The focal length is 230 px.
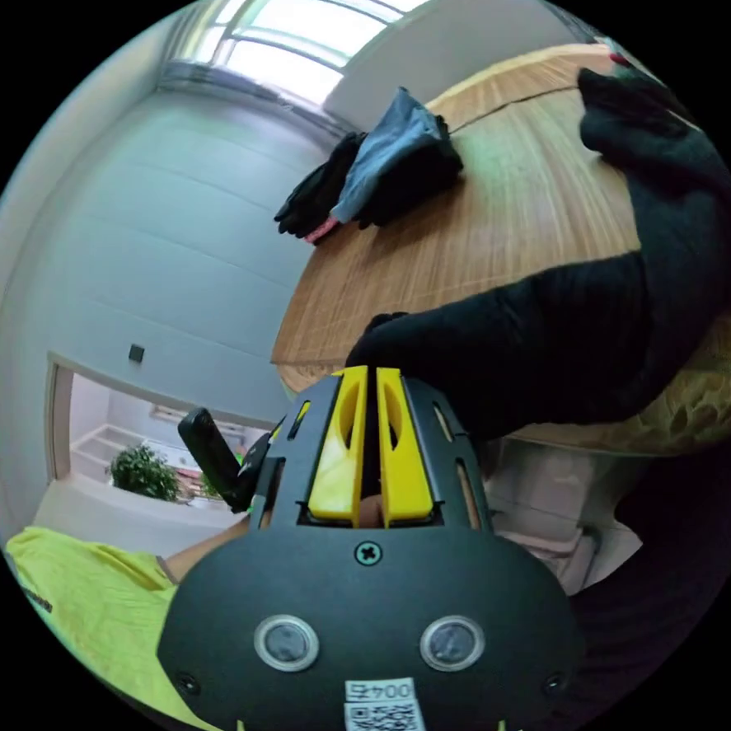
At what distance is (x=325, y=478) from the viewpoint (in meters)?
0.066

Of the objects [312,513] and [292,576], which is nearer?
[292,576]

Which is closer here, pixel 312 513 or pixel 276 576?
pixel 276 576

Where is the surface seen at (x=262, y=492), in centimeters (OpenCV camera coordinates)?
(-3.3, 3.9, 6.1)

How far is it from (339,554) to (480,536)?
35 millimetres

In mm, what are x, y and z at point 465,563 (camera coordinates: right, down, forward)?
(23, 45, 38)

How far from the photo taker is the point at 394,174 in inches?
13.47

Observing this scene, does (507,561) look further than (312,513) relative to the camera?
No

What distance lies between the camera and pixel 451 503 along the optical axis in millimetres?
57

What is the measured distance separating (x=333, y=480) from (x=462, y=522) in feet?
0.134

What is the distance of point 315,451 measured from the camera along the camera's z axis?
0.074 meters

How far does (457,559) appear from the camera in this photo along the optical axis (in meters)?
0.039

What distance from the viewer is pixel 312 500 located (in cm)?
6.0

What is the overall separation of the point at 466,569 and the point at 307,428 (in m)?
0.068

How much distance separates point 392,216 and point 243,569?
0.563 meters

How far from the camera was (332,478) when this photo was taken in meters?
0.066

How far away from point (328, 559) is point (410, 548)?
1.9 centimetres

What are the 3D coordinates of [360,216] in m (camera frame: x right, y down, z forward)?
(-0.014, -0.343, 0.471)

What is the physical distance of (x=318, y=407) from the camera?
0.091 meters

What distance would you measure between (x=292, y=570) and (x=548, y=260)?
0.277m

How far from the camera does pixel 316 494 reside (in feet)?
0.202
